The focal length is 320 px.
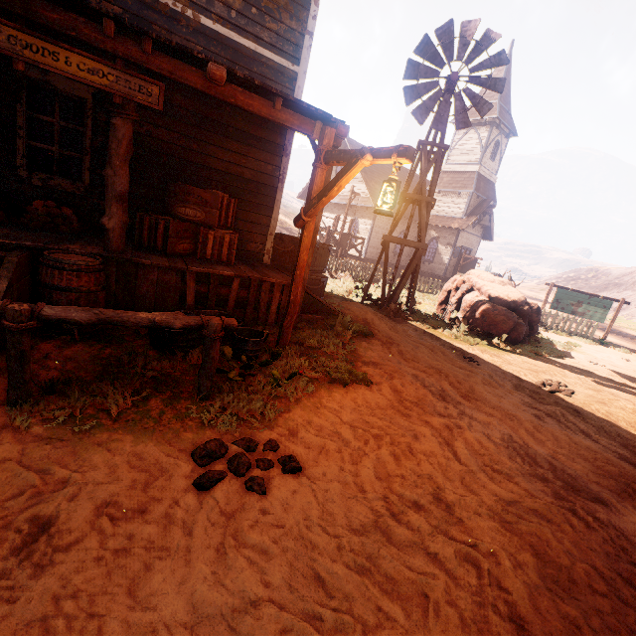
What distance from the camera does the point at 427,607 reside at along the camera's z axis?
1.94m

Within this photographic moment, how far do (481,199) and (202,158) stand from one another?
88.2ft

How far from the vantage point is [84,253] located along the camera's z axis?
424cm

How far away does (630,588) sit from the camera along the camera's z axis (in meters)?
2.40

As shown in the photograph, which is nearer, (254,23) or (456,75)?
(254,23)

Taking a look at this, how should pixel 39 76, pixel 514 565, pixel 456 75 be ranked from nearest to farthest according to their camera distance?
pixel 514 565 → pixel 39 76 → pixel 456 75

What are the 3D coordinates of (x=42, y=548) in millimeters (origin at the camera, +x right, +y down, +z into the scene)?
(-1505, 1255, 1735)

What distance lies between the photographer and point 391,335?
7.62 metres

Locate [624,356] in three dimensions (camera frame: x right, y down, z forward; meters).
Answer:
(13.11, 1.64, 13.60)

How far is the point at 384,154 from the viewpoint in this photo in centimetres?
358

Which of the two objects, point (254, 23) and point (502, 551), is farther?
point (254, 23)

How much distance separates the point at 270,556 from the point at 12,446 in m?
2.03

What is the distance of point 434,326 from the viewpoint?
10.3 m

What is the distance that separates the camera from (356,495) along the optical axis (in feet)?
8.70

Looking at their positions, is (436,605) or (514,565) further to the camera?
(514,565)

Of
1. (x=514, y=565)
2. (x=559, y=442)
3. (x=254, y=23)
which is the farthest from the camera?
(x=254, y=23)

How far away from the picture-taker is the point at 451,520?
266cm

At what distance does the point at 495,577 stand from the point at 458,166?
30.4 m

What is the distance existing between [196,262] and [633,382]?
12298 mm

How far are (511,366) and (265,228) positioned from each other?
6.83 meters

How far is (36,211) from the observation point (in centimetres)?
507

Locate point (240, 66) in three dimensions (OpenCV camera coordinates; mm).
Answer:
(-1476, -4827, 6094)

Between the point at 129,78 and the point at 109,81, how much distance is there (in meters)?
0.24
